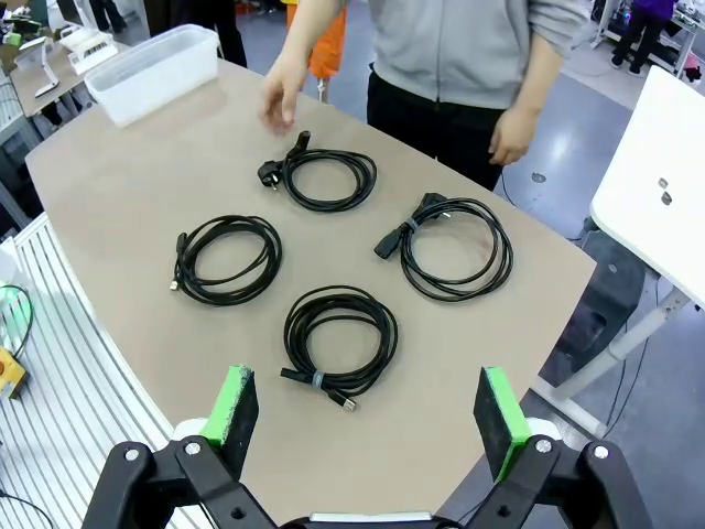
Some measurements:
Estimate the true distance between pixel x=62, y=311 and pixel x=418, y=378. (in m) Around 0.733 m.
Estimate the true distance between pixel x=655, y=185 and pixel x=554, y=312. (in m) Around 0.488 m.
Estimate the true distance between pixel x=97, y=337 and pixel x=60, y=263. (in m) Around 0.264 m.
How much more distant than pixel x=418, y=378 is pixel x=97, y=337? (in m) Around 0.185 m.
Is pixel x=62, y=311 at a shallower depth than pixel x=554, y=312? No.
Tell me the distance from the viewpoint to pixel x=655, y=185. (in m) Around 0.687 m.
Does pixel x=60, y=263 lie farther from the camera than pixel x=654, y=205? Yes.
